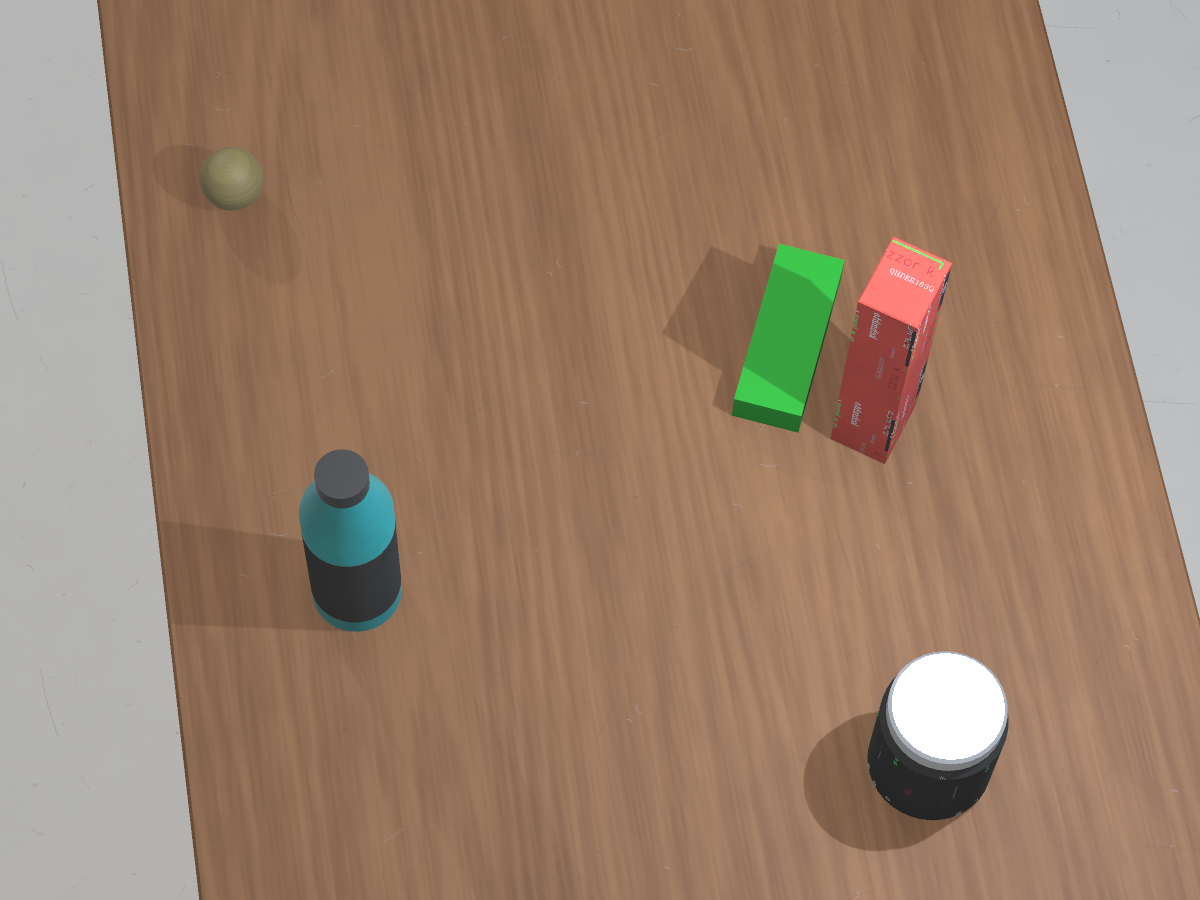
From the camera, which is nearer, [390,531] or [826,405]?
[390,531]

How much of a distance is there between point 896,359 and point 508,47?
0.394 m

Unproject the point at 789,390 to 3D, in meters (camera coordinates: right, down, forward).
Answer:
(0.115, -0.036, 1.920)

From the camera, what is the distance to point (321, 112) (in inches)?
79.68

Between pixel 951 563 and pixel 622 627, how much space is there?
203 mm

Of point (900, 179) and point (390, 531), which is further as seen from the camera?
point (900, 179)

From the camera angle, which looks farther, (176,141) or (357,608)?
(176,141)

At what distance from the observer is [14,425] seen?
8.750 feet

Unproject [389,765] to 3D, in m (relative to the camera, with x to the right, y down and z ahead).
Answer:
(-0.123, 0.184, 1.839)

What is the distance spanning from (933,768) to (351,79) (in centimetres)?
61.0

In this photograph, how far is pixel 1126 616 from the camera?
1.887 meters

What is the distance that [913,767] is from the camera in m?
1.761

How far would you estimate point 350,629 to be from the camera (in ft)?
6.137

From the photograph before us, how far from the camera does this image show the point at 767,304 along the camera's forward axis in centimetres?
194.4

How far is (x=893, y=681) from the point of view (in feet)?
5.848

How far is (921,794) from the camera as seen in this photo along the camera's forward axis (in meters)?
1.788

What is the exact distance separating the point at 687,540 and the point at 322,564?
0.783ft

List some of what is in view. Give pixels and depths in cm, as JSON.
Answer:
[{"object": "block", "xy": [788, 338], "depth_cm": 193.5}, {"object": "ball", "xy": [231, 178], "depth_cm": 195.9}]
